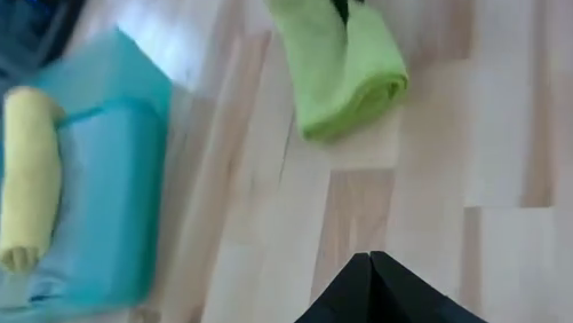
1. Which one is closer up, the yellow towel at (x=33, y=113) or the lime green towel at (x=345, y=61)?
The lime green towel
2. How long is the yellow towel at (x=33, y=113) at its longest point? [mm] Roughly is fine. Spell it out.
One hundred sixty-seven millimetres
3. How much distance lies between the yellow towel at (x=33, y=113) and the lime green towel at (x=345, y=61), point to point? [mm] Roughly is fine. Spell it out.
Two hundred eighty-eight millimetres
